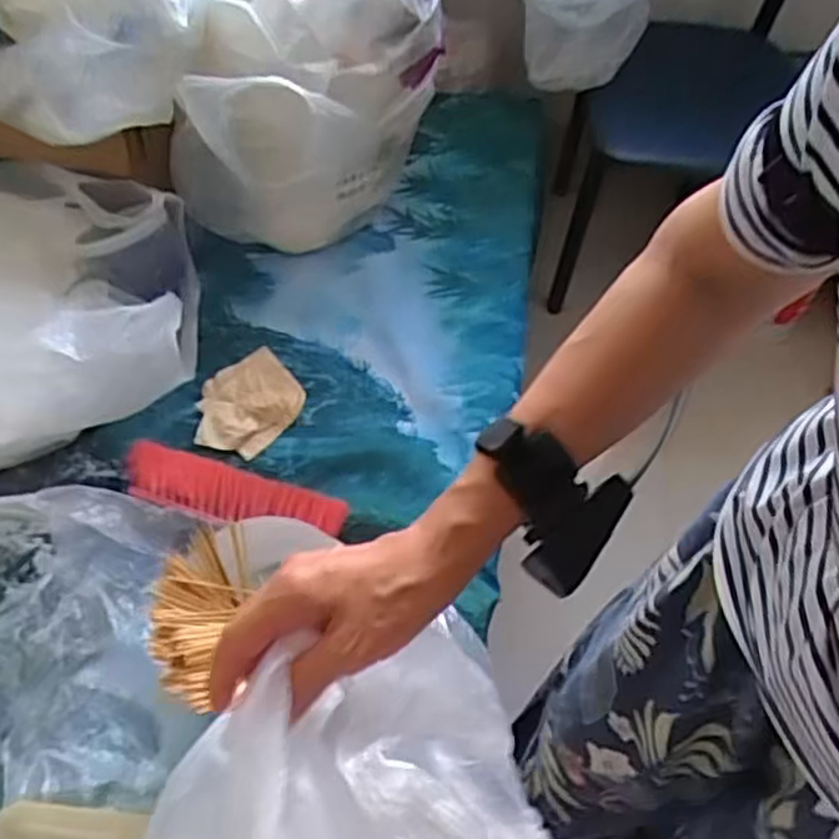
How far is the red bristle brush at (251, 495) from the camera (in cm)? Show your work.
Opposite edges: (128, 464), (343, 525)
Real span across the line of sight ~ 25.3 cm
Span in pixels = sqrt((343 - 128)**2 + (525 - 464)**2) = 223 px
Focal length ~ 820 px
Depth = focal length * real span / span in pixels = 820 * 25.3 / 223 = 93.0 cm
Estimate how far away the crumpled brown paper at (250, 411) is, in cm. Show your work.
Opposite edges: (198, 446), (286, 367)
Real span across the line of sight ~ 14.5 cm
Span in pixels = sqrt((286 - 198)**2 + (446 - 367)**2) = 118 px
Depth = focal length * real span / span in pixels = 820 * 14.5 / 118 = 100.8 cm
